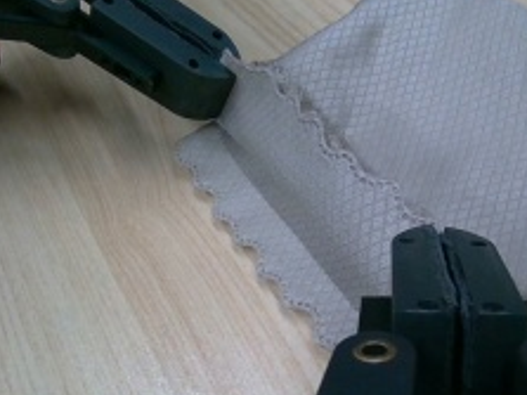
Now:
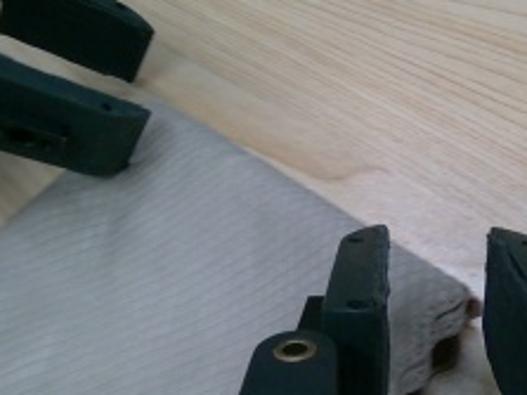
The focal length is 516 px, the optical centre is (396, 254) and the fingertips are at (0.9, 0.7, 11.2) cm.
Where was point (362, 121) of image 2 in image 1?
out of view
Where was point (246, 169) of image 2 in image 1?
[518, 9]
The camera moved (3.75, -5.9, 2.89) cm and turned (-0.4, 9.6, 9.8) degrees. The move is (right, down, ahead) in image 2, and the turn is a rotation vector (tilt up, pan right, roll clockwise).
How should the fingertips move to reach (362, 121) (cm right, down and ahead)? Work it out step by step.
Match in image 1: out of view, so can't triangulate
Estimated depth ~ 16.3 cm
Right of the camera = (x - centre x) * depth / focal length = (362 - 396) * 16.3 / 516 = -1.1 cm
Down from the camera = (y - centre y) * depth / focal length = (121 - 254) * 16.3 / 516 = -4.2 cm
Offset = (right, down, depth) - fingertips = (-1.1, -4.2, 16.3) - (0.9, 0.7, 11.2) = (-2.0, -4.9, 5.1) cm
Would closing now pinch that exact spot? no
